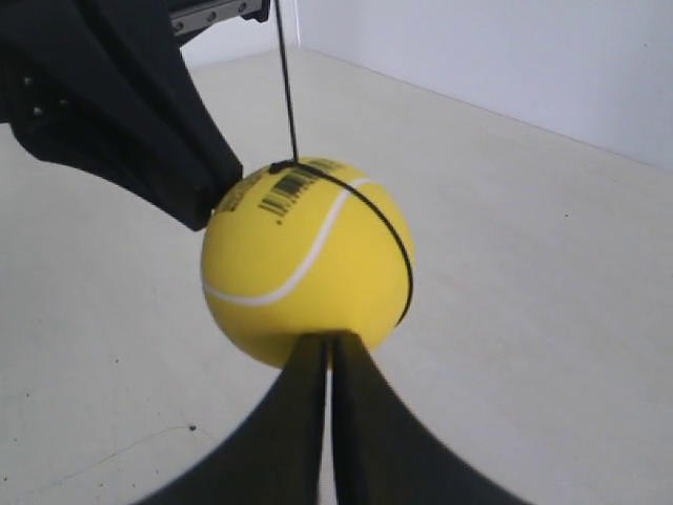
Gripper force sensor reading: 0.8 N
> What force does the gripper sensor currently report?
The gripper force sensor reports 0.8 N.
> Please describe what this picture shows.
The picture shows a yellow ball with a white curved line and a dark cord around it, close to black gripper parts above a pale, lightly marked surface.
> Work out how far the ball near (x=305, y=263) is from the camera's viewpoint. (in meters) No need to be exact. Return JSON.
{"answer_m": 0.11}
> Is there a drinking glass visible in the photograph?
No, there is not.
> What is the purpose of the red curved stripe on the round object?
The curved stripe is white, not red.
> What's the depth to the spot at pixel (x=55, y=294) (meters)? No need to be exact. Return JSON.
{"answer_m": 0.39}
